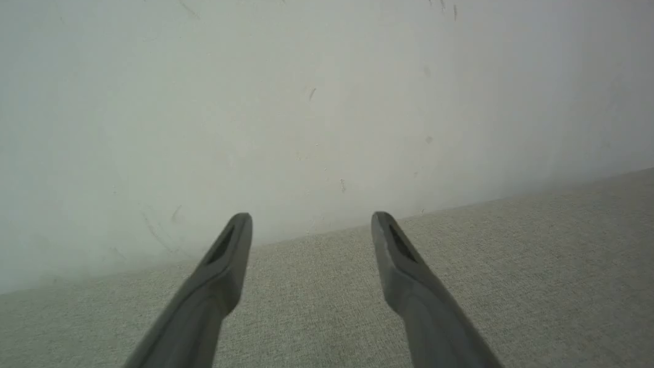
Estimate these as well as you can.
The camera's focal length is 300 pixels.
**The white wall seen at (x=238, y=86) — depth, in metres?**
0.345m

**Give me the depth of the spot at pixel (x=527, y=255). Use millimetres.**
235mm

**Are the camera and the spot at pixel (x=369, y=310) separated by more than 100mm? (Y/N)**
Y

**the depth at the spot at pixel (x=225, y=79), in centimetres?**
33.8cm

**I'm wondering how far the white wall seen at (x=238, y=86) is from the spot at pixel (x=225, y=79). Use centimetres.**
1.7cm

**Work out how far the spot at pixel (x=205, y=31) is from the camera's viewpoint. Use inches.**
12.2in

